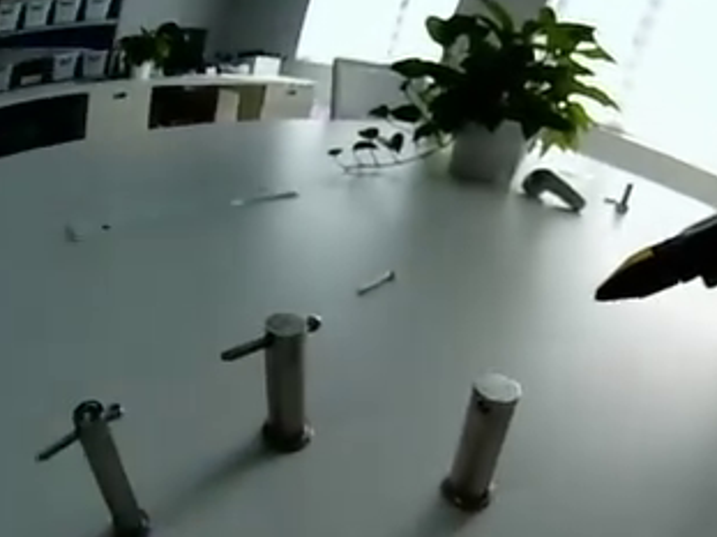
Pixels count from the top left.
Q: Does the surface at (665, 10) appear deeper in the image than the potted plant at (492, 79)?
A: yes
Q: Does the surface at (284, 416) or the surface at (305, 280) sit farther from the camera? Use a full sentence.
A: Of the surface at (284, 416) and the surface at (305, 280), the one with the larger depth is the surface at (305, 280).
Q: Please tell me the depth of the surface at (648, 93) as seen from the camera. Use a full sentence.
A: The image puts the surface at (648, 93) at a depth of 202.9 cm.
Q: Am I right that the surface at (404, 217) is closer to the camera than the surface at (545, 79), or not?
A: yes
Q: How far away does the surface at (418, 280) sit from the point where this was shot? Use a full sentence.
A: Along the camera's viewing axis, the surface at (418, 280) is 43.8 cm out.
